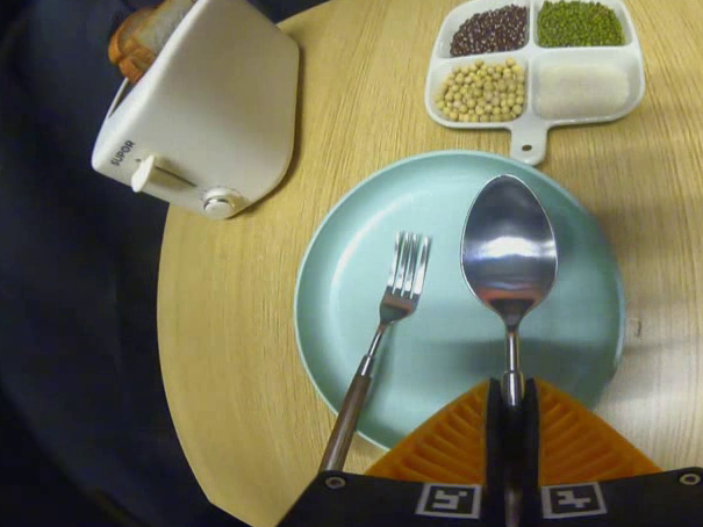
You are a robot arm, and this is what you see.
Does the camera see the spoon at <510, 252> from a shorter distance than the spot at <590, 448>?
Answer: no
